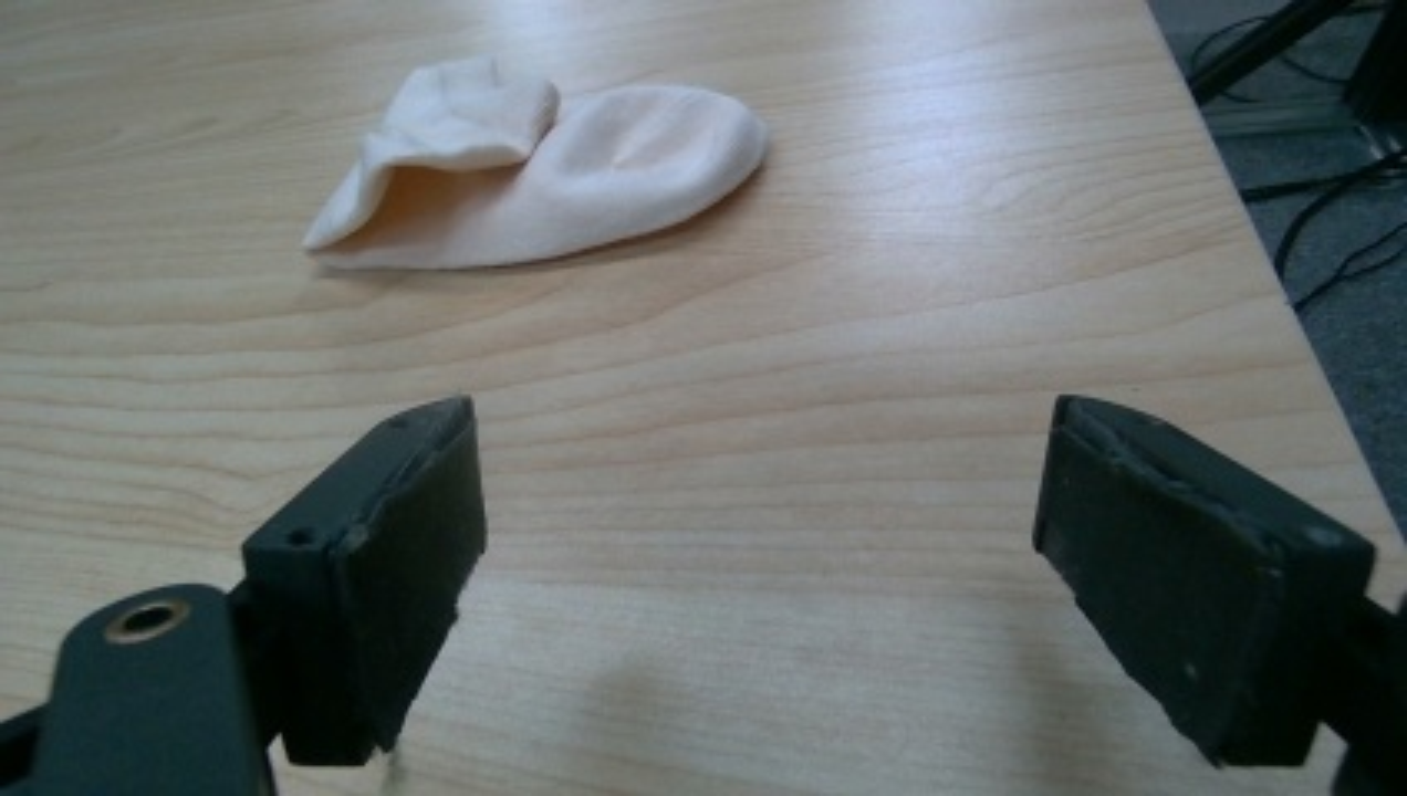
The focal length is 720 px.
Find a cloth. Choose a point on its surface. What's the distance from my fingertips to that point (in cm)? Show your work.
Where the fingertips would meet: at (759, 439), depth ~ 11.2 cm
Cloth: at (506, 174), depth ~ 20.4 cm
Ahead = object depth - fingertip depth = 20.4 - 11.2 = 9.2 cm
Right of the fingertips ~ -6.4 cm
Down from the fingertips ~ -7.0 cm
Total distance = sqrt(ahead**2 + right**2 + down**2) = sqrt(9.2**2 + (-6.4)**2 + (-7.0)**2) = 13.2 cm
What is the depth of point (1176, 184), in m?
0.163
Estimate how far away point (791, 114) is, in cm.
20.9
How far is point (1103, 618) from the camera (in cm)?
8.1
